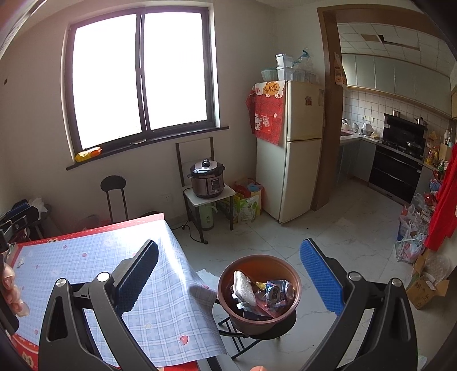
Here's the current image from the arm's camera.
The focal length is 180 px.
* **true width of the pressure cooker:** 0.9 ft.
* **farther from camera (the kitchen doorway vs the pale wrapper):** The kitchen doorway.
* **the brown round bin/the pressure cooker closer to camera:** The brown round bin.
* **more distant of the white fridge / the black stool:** The white fridge.
